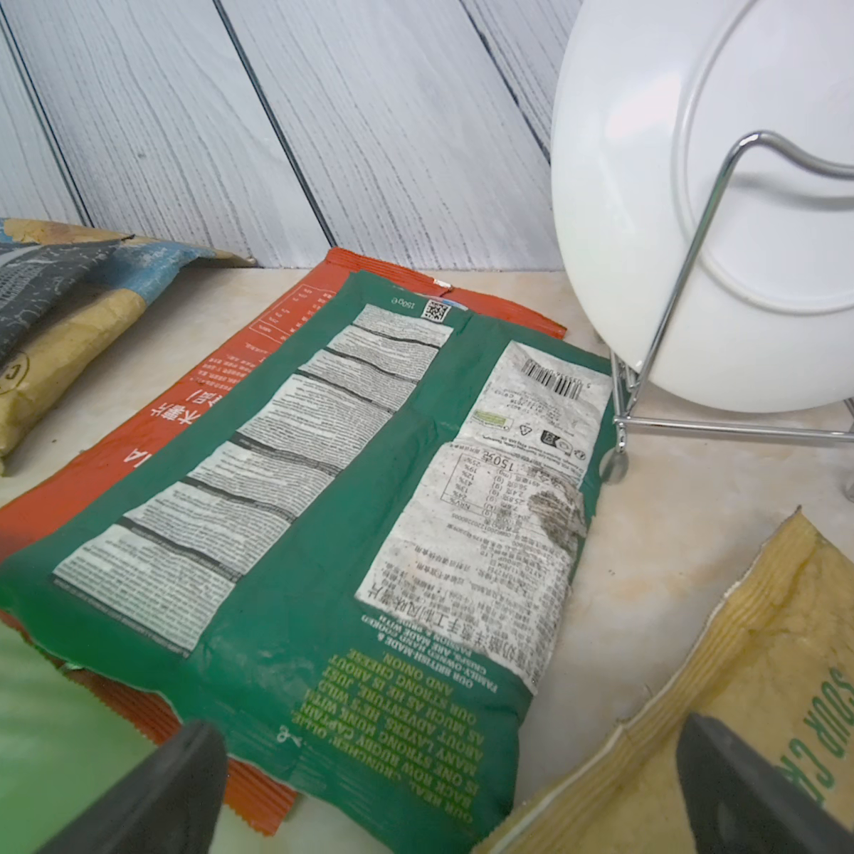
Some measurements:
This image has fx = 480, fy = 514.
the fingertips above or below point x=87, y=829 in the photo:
Above.
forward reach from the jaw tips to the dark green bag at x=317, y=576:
7.3cm.
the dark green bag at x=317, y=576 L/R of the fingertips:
Left.
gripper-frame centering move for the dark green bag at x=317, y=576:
Left: 5.0cm; down: 2.6cm.
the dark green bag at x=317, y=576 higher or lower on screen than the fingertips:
Higher.
